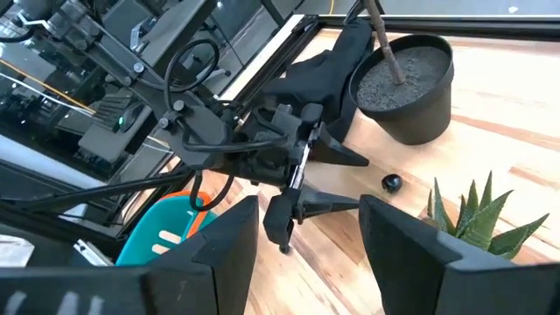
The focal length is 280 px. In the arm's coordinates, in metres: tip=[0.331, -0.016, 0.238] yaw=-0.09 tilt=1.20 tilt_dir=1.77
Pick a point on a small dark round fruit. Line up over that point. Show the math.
Small dark round fruit: pixel (391, 182)
Going straight down, the gripper lands: below the image
Gap right in the image ≈ -0.013 m
Gap up in the image ≈ 0.155 m
Image right, in the arm's axes = (cos(yaw), sin(yaw)) = (cos(-0.09), sin(-0.09)) = (0.996, -0.090)
Image up, in the arm's axes = (-sin(yaw), cos(yaw)) = (0.090, 0.996)
Move = gap right × image right + gap up × image up = -0.013 × (0.996, -0.090) + 0.155 × (0.090, 0.996) = (0.001, 0.156) m
New position = tip + move = (0.331, -0.016) + (0.001, 0.156) = (0.332, 0.140) m
Length of the move = √(0.001² + 0.156²) = 0.156 m
Already lined up (within 0.02 m)? 0.156 ≥ 0.02, so no
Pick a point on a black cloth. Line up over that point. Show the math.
Black cloth: pixel (313, 83)
Going straight down, the gripper lands: below the image
Gap right in the image ≈ -0.085 m
Gap up in the image ≈ 0.395 m
Image right, in the arm's axes = (cos(yaw), sin(yaw)) = (cos(-0.09), sin(-0.09)) = (0.996, -0.090)
Image up, in the arm's axes = (-sin(yaw), cos(yaw)) = (0.090, 0.996)
Move = gap right × image right + gap up × image up = -0.085 × (0.996, -0.090) + 0.395 × (0.090, 0.996) = (-0.049, 0.401) m
New position = tip + move = (0.331, -0.016) + (-0.049, 0.401) = (0.282, 0.385) m
Length of the move = √((-0.049)² + 0.401²) = 0.404 m
Already lined up (within 0.02 m)? 0.404 ≥ 0.02, so no
